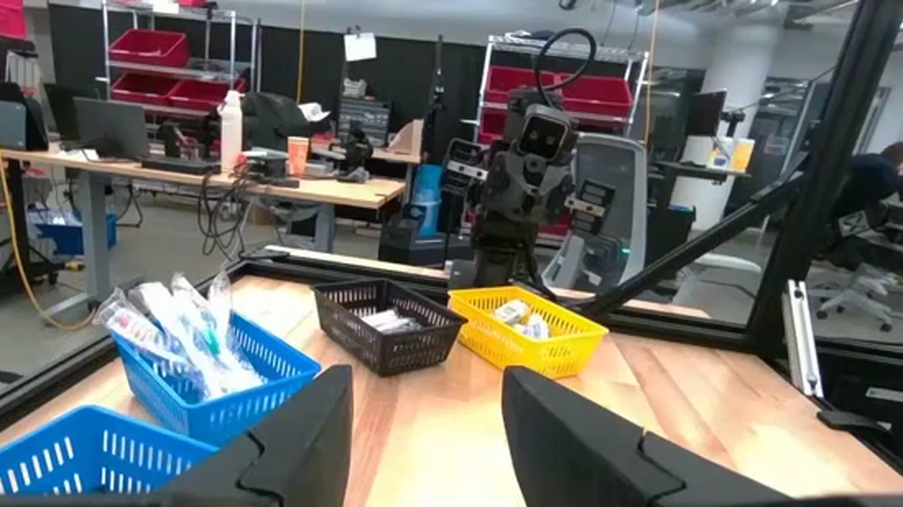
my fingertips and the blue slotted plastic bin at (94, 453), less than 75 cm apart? yes
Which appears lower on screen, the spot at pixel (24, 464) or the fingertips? the spot at pixel (24, 464)
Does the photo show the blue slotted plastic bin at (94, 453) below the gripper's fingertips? yes
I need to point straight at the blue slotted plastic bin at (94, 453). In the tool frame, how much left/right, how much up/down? 19.2 cm left, then 14.8 cm down
